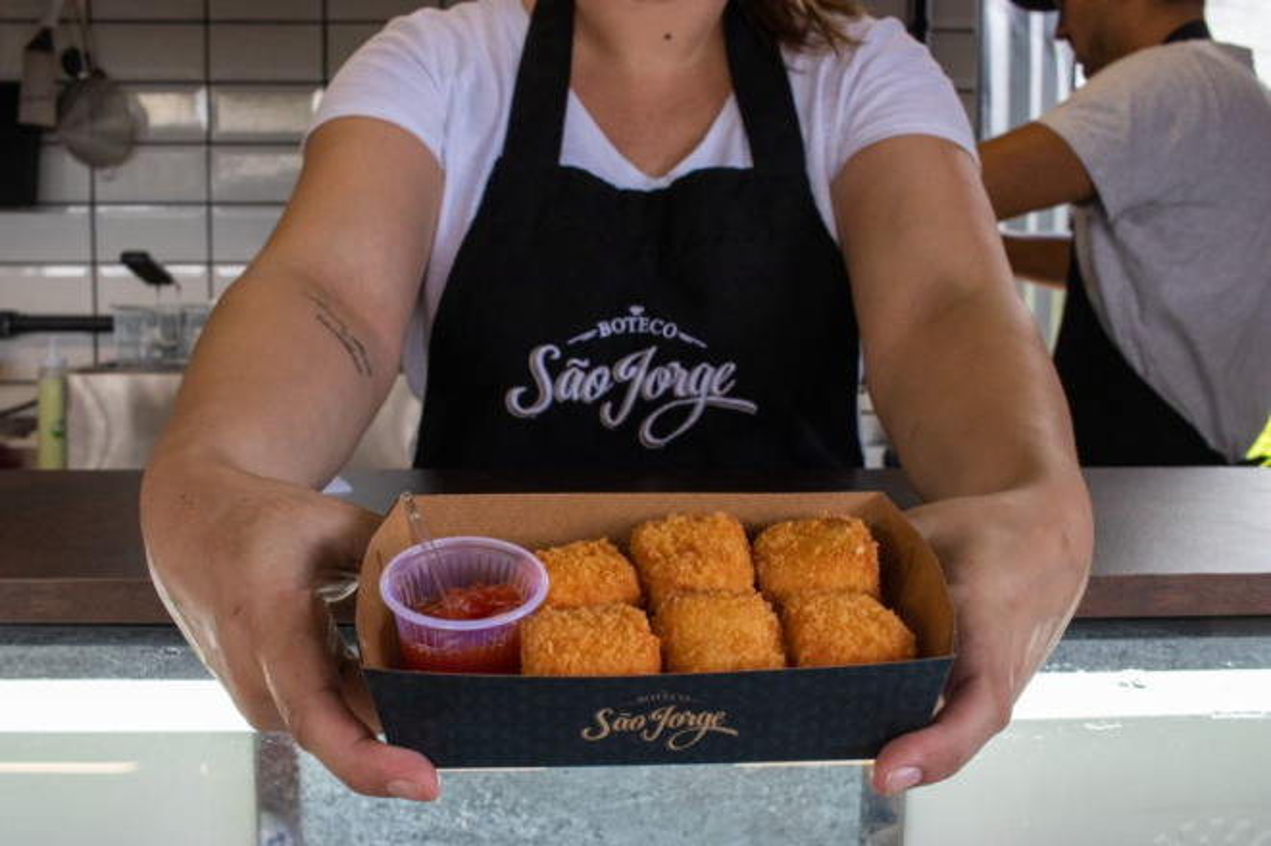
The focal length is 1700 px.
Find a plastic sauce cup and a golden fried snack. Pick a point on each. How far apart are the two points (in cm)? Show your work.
Plastic sauce cup: at (462, 633), depth: about 59.3 cm
Golden fried snack: at (589, 643), depth: about 60.2 cm
Difference in the image plane: about 4.4 cm
Depth difference = 60.2 - 59.3 = 0.9 cm
Distance = sqrt(difference in the image plane^2 + depth difference^2) = sqrt(4.4^2 + 0.9^2) = 4.5 cm
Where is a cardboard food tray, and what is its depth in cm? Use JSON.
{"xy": [670, 695], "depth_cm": 54.8}
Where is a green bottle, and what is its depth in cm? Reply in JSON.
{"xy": [52, 410], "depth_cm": 178.3}
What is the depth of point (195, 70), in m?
2.300
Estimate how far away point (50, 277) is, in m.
2.324
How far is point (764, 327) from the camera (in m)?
1.000
